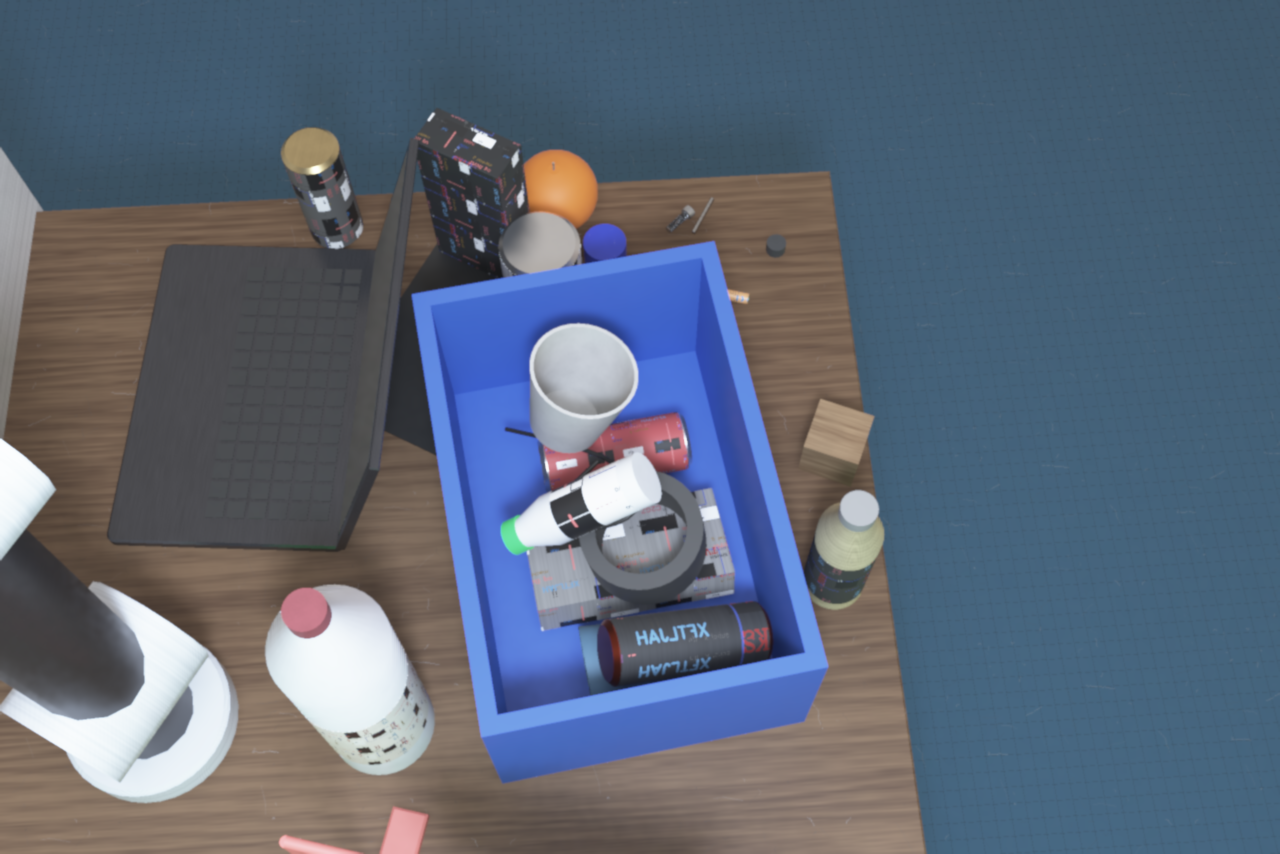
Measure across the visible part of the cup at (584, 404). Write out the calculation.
True size ≈ 10.4 cm
Edge pixels: (584, 324), (584, 449)
Size in pixels = 449 - 324 = 125 px
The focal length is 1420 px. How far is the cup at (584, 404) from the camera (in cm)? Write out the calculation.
Distance = focal length · true size / size in pixels = 1420 · 10.4 / 125 = 118.1 cm
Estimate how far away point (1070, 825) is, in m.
1.927
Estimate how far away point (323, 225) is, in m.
1.365
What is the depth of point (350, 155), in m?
2.402
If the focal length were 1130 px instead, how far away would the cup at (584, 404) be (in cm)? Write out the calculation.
Distance = focal length · true size / size in pixels = 1130 · 10.4 / 125 = 94.0 cm
